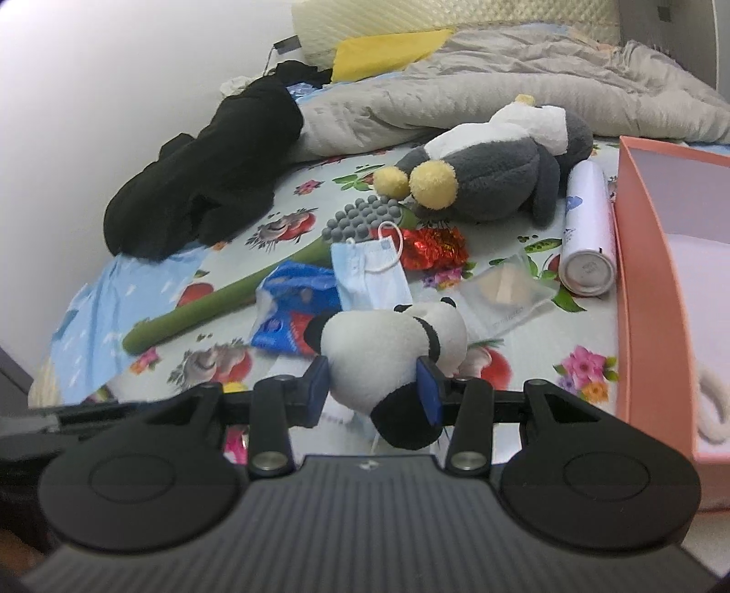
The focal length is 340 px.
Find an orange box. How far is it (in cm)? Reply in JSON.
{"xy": [652, 326], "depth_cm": 15.9}
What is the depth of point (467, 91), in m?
0.549
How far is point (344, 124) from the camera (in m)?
0.667
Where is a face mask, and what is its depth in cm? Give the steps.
Pixel: (368, 270)
Edge pixels: (334, 275), (400, 264)
Span in pixels = sqrt((400 - 334)^2 + (275 - 264)^2) = 67 px
True span: about 6.2 cm
Distance = focal length * true span / span in pixels = 340 * 6.2 / 67 = 31.5 cm
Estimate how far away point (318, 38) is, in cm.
156.1
